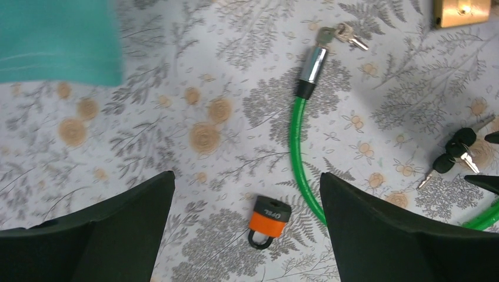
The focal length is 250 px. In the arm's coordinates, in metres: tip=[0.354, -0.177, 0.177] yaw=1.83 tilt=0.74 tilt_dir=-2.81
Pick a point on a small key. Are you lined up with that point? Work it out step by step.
Small key: at (343, 32)
Where the gripper would land if it went straight down: (257, 140)
Offset right in the picture ≈ 0.097 m
Offset up in the picture ≈ 0.126 m
Picture right, in the arm's axes = (cos(yaw), sin(yaw)) = (cos(1.83), sin(1.83)) = (-0.256, 0.967)
Picture up, in the arm's axes = (-sin(yaw), cos(yaw)) = (-0.967, -0.256)
Move = offset right × picture right + offset up × picture up = 0.097 × (-0.256, 0.967) + 0.126 × (-0.967, -0.256) = (-0.147, 0.062) m
New position = tip + move = (0.354, -0.177) + (-0.147, 0.062) = (0.207, -0.115) m
Distance to move = √((-0.147)² + 0.062²) = 0.160 m
Lined up (within 0.02 m)? 0.160 ≥ 0.02, so no
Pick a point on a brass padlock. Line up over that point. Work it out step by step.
Brass padlock: at (456, 13)
Where the gripper would land if it went straight down: (257, 140)
Offset right in the picture ≈ 0.205 m
Offset up in the picture ≈ 0.139 m
Picture right, in the arm's axes = (cos(yaw), sin(yaw)) = (cos(1.83), sin(1.83)) = (-0.256, 0.967)
Picture up, in the arm's axes = (-sin(yaw), cos(yaw)) = (-0.967, -0.256)
Move = offset right × picture right + offset up × picture up = 0.205 × (-0.256, 0.967) + 0.139 × (-0.967, -0.256) = (-0.187, 0.163) m
New position = tip + move = (0.354, -0.177) + (-0.187, 0.163) = (0.167, -0.014) m
Distance to move = √((-0.187)² + 0.163²) = 0.248 m
Already lined up (within 0.02 m)? 0.248 ≥ 0.02, so no
